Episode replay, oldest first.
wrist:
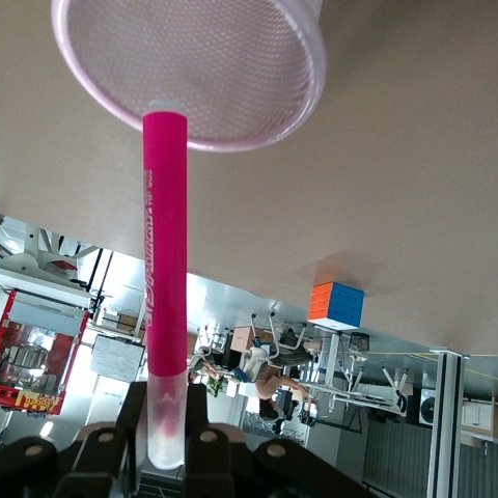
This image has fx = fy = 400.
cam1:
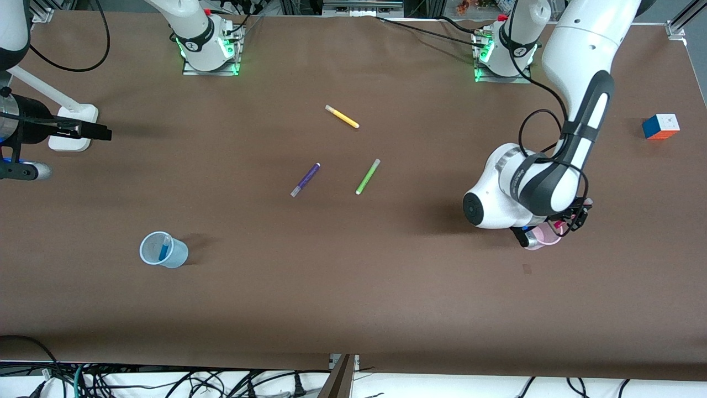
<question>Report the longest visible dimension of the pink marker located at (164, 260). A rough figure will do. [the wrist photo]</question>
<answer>5 inches.</answer>
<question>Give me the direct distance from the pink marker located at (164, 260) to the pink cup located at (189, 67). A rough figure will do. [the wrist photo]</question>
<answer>4 inches.</answer>
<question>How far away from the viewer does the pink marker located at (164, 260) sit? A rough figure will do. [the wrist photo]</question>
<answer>5 inches.</answer>
